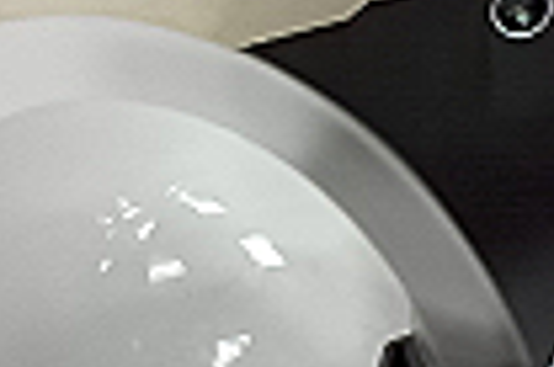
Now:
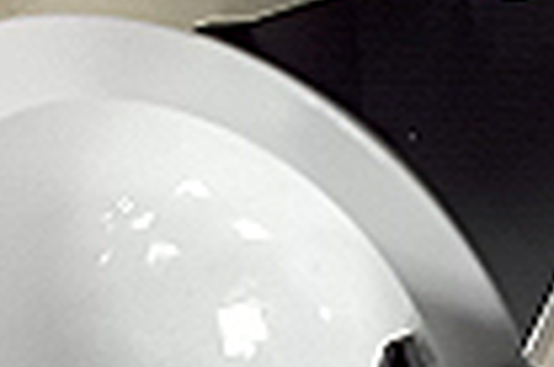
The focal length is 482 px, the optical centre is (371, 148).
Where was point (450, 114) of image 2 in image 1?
[447, 160]
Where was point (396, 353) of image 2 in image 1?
on the gripper
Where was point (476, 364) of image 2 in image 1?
on the gripper
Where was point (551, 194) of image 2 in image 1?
out of view
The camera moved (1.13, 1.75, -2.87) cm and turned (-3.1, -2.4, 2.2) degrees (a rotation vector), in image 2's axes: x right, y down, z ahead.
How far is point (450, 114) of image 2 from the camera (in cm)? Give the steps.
Same point in image 1: (447, 160)
Lens distortion: small
Corrected for the turn = (447, 160) rotated by (3.1, 2.4, -2.2) degrees = (468, 131)
Parallax in x = 468 − 450 = 18 px
Pixels from centre = 468 − 371 = 97 px
Depth = (focal length × move right − pixels from centre × move ahead) / parallax = (482 × 1.13 − 97 × (-2.87)) / 18 = (544.66 − (-278.39)) / 18 = 823.05 / 18 = 45.7 cm
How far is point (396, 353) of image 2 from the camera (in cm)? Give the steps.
Same point in image 1: it moves with the camera, so can't triangulate
Depth ≈ 12.6 cm
